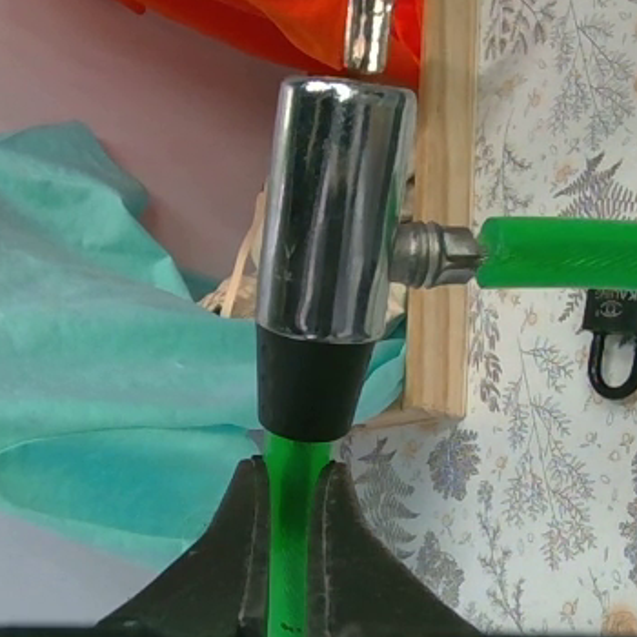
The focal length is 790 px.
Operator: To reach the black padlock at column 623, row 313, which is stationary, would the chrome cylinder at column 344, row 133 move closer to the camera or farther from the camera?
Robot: farther
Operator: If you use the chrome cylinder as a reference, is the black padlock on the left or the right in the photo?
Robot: right
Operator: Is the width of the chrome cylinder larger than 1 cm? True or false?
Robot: True.
